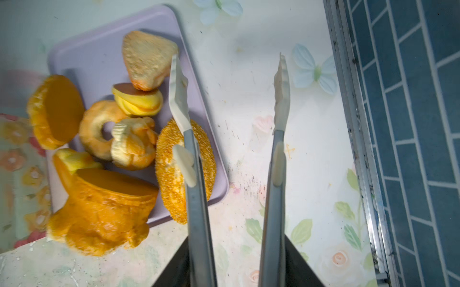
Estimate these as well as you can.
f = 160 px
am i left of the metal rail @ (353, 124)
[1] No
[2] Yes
2
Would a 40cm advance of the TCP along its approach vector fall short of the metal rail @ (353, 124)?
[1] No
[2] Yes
1
